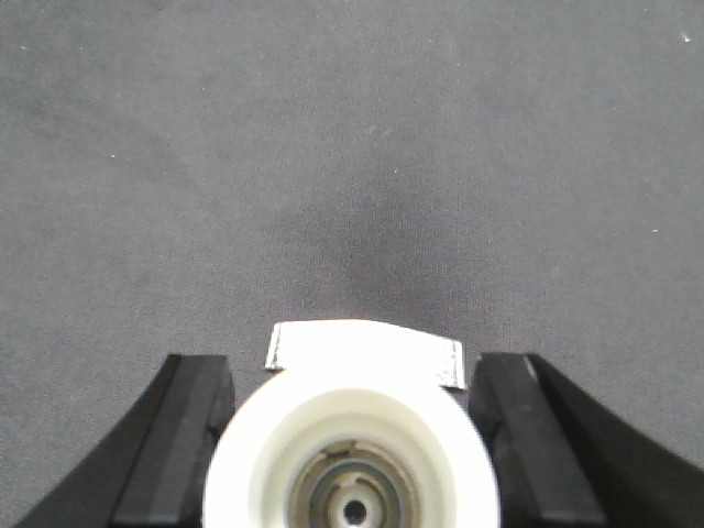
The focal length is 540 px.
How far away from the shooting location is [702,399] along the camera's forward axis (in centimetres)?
42.6

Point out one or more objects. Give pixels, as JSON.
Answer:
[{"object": "silvery handle", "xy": [362, 351]}]

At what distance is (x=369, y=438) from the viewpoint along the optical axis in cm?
9.8

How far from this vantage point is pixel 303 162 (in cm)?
52.7

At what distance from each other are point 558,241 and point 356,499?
43.9 centimetres

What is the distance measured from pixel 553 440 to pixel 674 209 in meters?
0.51

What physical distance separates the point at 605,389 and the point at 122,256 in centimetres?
41.4

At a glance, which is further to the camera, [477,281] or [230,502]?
[477,281]

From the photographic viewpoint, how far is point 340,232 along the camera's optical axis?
1.616 ft

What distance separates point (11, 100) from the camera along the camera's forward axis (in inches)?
21.68

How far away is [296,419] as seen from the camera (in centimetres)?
9.2

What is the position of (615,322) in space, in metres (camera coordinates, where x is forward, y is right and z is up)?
(0.456, 0.220, -0.064)

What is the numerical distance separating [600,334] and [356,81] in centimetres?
34.1

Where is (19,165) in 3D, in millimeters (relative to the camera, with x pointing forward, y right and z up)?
(515, -312, 76)

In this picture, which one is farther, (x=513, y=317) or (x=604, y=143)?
(x=604, y=143)

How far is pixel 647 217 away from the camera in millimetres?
505

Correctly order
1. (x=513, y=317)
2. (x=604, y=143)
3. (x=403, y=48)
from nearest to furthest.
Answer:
(x=513, y=317) < (x=604, y=143) < (x=403, y=48)

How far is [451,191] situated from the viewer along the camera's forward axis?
1.690 ft
